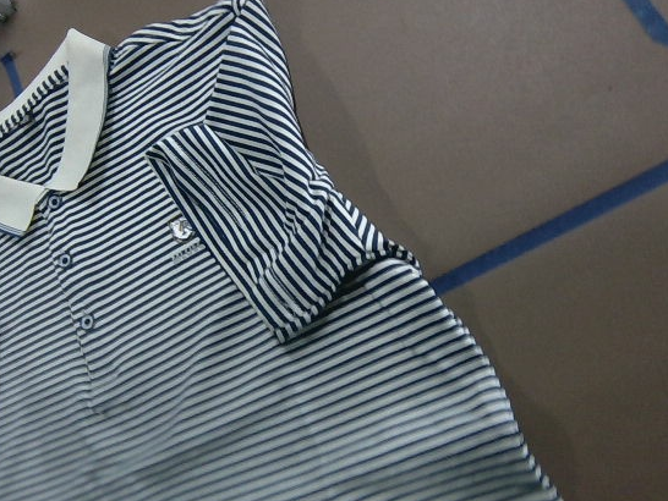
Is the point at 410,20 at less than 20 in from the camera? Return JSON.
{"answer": true}

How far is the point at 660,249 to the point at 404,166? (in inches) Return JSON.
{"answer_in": 5.4}

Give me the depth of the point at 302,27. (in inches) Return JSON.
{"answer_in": 14.7}

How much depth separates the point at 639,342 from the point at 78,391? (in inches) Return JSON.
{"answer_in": 4.7}

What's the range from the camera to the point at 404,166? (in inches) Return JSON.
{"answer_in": 13.1}

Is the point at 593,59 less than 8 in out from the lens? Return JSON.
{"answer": false}

